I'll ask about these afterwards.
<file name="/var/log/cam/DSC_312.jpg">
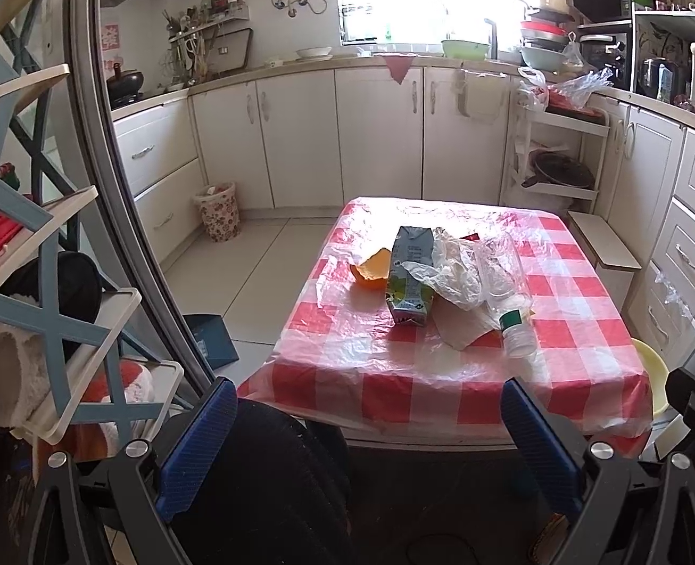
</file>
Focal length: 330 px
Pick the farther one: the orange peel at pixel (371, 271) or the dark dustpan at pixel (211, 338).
the dark dustpan
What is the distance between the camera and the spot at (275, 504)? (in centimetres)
17.0 cm
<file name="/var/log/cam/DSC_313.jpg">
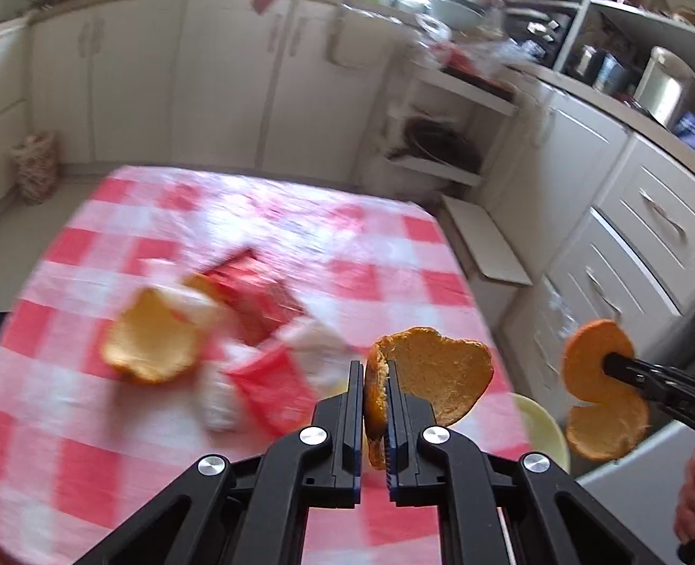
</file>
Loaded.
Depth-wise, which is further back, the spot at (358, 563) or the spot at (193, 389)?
the spot at (193, 389)
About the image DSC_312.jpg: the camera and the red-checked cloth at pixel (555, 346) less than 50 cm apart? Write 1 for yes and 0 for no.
1
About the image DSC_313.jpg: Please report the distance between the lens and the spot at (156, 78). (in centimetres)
83.2 cm
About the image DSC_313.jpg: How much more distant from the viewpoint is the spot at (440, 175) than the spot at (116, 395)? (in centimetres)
79.3 cm
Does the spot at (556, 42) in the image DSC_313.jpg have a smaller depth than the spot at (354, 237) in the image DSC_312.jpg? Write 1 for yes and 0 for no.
0
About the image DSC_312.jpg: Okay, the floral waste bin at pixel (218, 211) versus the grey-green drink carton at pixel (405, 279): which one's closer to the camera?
the grey-green drink carton
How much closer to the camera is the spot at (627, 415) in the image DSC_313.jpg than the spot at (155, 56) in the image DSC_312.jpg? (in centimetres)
128.8 cm
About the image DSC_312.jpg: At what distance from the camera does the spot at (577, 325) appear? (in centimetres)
37.9 cm
